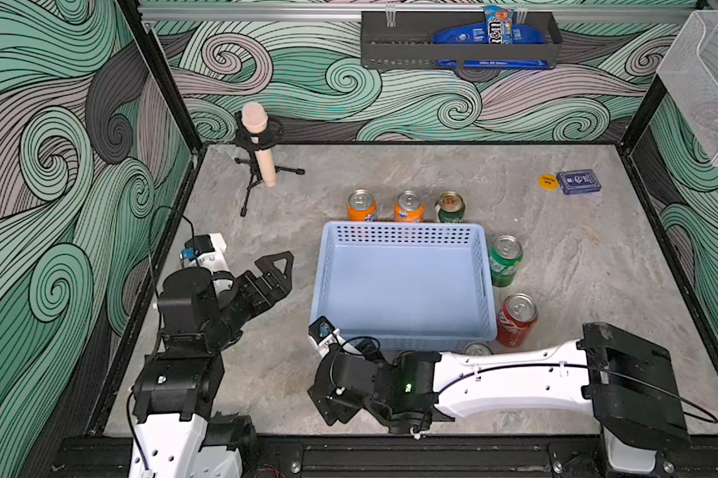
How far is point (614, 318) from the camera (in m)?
0.92
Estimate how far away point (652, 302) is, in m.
0.94
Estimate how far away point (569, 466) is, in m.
0.73
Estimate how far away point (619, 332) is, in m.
0.47
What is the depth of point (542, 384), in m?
0.47
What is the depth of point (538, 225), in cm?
107.2
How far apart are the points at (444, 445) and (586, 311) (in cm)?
39.3
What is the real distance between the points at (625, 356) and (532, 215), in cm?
64.9
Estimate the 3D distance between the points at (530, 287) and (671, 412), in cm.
51.9
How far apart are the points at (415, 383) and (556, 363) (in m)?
0.17
